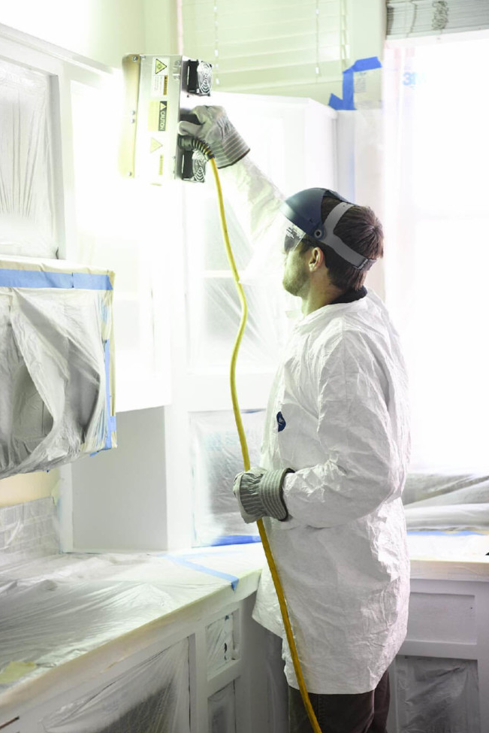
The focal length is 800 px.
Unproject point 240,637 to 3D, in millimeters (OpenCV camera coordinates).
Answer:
(-10, 715, 2118)

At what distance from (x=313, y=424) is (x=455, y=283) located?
1.15m

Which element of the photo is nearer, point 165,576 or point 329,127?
point 165,576

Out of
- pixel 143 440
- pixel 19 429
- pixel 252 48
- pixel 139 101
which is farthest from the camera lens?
pixel 252 48

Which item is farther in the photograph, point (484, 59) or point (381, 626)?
point (484, 59)

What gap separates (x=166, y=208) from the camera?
7.50 ft

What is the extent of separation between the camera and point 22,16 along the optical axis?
2.11 meters

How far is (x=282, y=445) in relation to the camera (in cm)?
185

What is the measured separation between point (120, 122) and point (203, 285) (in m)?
0.56

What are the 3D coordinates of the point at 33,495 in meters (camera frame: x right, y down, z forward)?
(-0.59, 0.36, 2.24)

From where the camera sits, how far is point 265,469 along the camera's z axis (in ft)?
6.23

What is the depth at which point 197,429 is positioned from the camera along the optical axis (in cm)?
241

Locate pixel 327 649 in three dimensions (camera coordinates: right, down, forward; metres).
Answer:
(0.18, 0.62, 1.77)

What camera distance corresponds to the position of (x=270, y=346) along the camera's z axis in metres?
2.45

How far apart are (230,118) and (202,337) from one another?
0.64 metres

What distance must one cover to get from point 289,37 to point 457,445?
150 cm

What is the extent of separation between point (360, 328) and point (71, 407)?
2.13 ft

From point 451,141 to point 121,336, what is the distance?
54.2 inches

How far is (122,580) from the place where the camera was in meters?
2.00

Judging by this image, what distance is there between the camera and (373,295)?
2.03 meters

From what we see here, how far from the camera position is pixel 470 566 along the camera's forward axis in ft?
7.18

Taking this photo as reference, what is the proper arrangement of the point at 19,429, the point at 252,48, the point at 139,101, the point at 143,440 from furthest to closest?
the point at 252,48
the point at 143,440
the point at 139,101
the point at 19,429

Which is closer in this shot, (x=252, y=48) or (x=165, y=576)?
(x=165, y=576)
